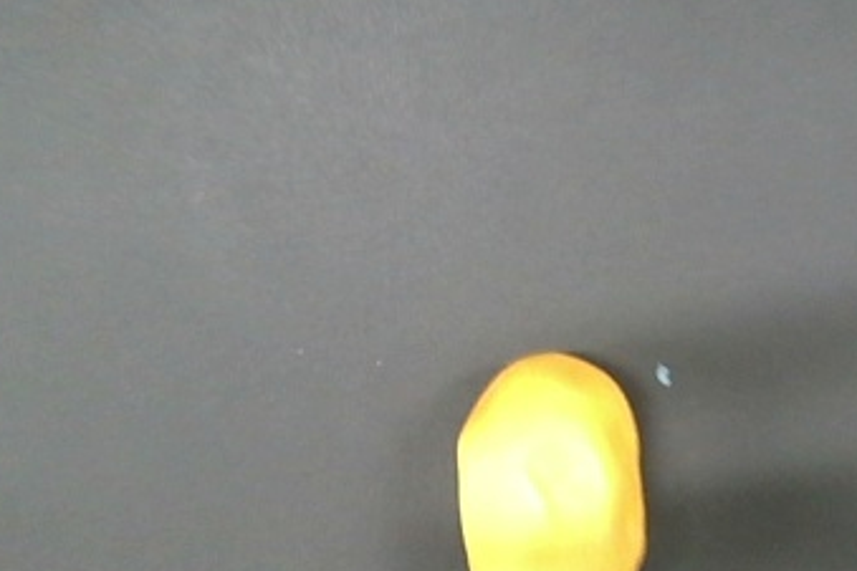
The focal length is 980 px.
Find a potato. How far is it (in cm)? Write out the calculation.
Position in the image: (549, 501)
Edges: (458, 506), (645, 491)
Size in the image = √((645 - 458)² + (506 - 491)²) = 188 px
True size ≈ 5.8 cm
Depth = focal length × true size / size in the image = 980 × 5.8 / 188 = 30.2 cm
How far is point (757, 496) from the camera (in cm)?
35.2
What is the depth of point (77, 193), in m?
0.330
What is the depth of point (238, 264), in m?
0.335
